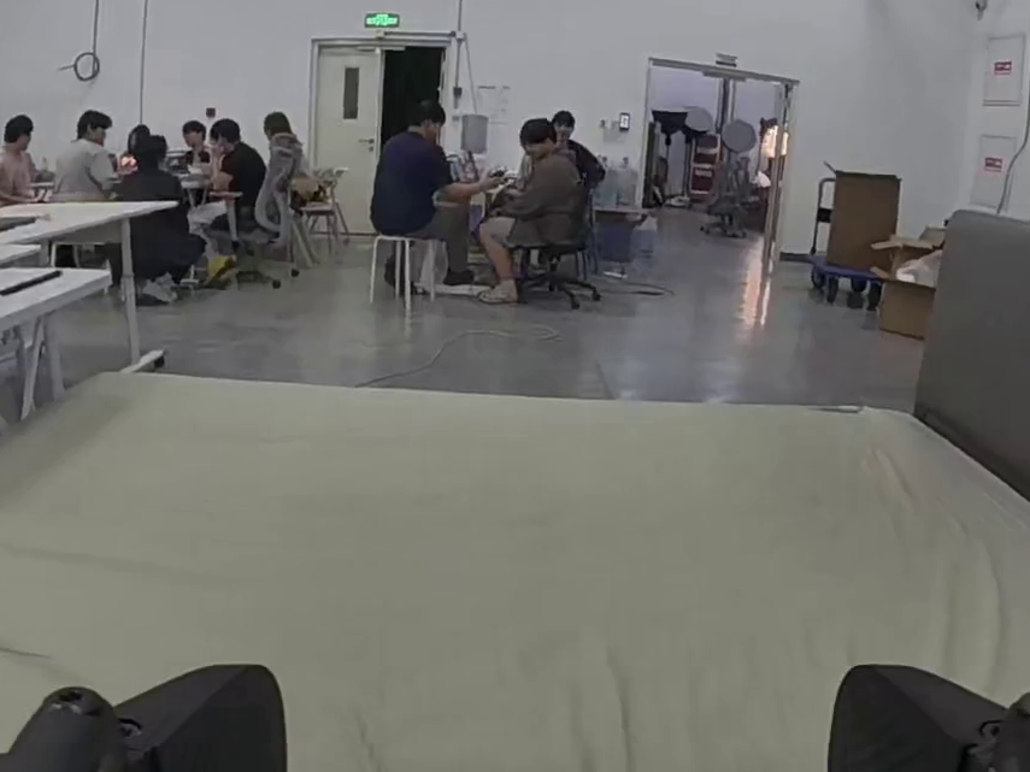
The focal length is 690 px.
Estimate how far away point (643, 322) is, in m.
4.423
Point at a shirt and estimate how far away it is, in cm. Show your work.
Pixel: (415, 168)
Endpoints: (381, 233), (429, 141)
Span in the image = sqrt((429 - 381)^2 + (233 - 141)^2) = 104 px
Actual span: about 61.2 cm
Depth = focal length * actual span / span in the image = 690 * 61.2 / 104 = 406.0 cm
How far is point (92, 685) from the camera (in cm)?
55.9
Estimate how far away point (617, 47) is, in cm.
660.8
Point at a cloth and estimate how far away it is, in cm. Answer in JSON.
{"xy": [84, 168], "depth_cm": 388.9}
